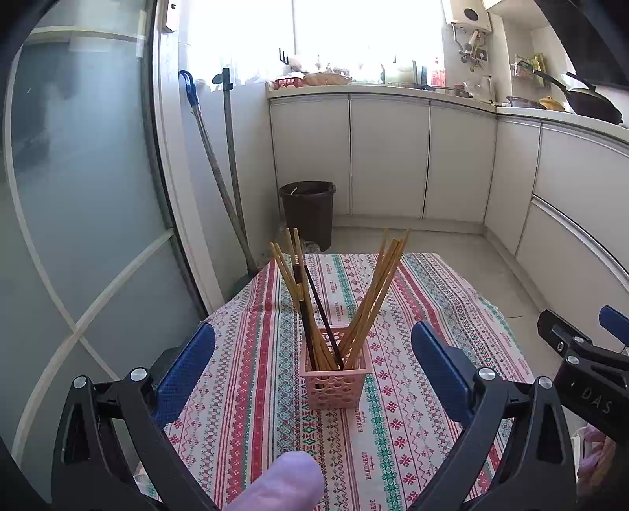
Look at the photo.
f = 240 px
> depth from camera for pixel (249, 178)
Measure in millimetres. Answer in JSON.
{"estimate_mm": 931}
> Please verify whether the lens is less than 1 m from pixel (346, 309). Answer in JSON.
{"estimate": true}
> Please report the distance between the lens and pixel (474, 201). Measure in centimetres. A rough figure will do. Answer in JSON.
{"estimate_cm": 111}
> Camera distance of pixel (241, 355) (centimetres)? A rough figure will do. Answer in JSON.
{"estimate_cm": 37}
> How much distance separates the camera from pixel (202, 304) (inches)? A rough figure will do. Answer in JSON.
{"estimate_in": 19}
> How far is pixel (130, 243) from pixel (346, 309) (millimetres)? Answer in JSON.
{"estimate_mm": 391}
